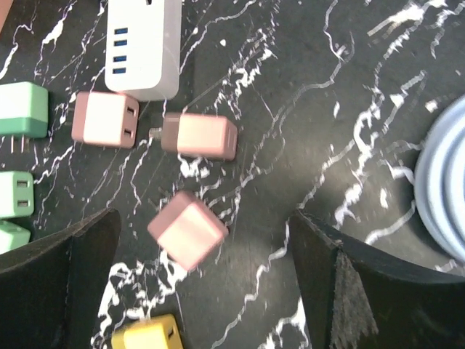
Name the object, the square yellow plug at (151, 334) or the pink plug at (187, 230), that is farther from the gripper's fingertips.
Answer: The square yellow plug.
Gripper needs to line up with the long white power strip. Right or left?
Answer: Left.
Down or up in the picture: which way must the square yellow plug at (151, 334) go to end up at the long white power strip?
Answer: Up.
